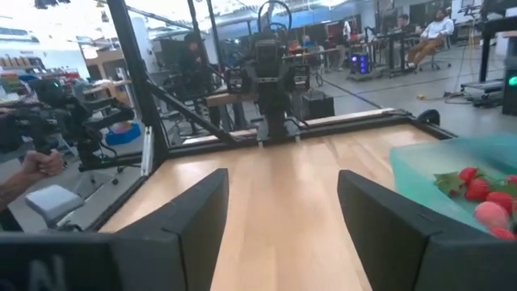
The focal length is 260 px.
Before approaching the red strawberry @ <477, 193>, how far must I move horizontally and vertically to be lined up? In centimeters, please.
Answer: 29.7 to the right; 13.6 down
How far forward along the tool axis does the red strawberry @ <477, 193> sit relative to the gripper's fingertips? In centimeters, please. Digits only.
Answer: 22.6
